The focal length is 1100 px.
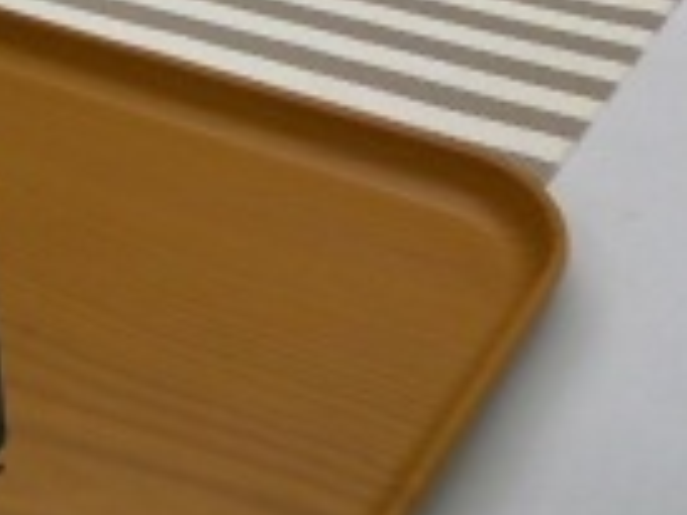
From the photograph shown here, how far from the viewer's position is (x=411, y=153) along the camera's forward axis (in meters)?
0.25

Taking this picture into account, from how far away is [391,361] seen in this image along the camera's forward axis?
0.21m

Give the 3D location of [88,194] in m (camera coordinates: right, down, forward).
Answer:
(-0.057, -0.015, 0.251)

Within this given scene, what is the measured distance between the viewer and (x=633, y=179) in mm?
258

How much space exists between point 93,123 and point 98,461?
0.11 meters

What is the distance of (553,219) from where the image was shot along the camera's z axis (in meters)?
0.22

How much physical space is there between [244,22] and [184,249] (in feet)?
0.36

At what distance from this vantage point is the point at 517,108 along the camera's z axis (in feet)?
0.93

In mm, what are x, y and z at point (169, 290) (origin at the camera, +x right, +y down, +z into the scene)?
(-35, 6, 224)

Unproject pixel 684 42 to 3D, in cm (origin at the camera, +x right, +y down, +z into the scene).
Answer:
(9.9, -6.2, 31.0)

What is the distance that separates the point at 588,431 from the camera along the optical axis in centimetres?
19.7

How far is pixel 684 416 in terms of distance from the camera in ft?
0.65

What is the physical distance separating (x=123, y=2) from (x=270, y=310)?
0.15m

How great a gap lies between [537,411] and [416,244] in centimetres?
5.0

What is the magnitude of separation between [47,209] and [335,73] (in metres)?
0.09

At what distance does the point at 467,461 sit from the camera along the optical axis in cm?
19.2

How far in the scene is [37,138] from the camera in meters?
0.27

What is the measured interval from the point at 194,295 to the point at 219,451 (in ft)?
0.14
